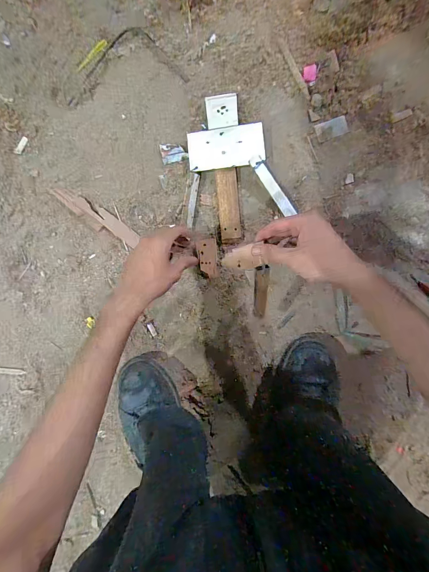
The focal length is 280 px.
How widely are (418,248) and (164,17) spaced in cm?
57.9

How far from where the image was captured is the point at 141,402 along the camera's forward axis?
460mm

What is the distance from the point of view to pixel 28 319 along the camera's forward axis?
496 mm

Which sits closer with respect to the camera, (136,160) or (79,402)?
(79,402)

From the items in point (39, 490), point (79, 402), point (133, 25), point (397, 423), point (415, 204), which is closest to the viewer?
point (39, 490)

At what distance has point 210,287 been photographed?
50.9 centimetres

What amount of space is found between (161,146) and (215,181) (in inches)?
4.17

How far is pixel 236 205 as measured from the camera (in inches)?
19.37

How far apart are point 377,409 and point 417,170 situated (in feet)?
1.458

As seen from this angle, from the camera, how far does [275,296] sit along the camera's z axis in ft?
1.680

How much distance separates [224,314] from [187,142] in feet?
0.986

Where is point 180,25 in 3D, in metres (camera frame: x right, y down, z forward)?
(-0.055, -0.421, 0.460)

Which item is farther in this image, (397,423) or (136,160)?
(397,423)

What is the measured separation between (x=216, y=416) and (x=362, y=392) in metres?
0.280

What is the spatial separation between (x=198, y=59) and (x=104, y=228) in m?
0.318

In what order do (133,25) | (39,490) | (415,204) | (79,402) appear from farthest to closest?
1. (415,204)
2. (133,25)
3. (79,402)
4. (39,490)

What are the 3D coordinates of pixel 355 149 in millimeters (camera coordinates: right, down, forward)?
(248, -240, 501)

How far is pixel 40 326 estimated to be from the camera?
1.636 ft

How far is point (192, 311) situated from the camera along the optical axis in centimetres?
51.3

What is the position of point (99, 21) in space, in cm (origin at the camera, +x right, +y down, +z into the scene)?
(-18.1, -41.4, 44.6)

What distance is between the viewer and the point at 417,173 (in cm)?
50.0

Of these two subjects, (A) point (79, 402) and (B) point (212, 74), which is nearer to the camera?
(A) point (79, 402)

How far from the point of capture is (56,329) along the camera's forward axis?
50.0cm
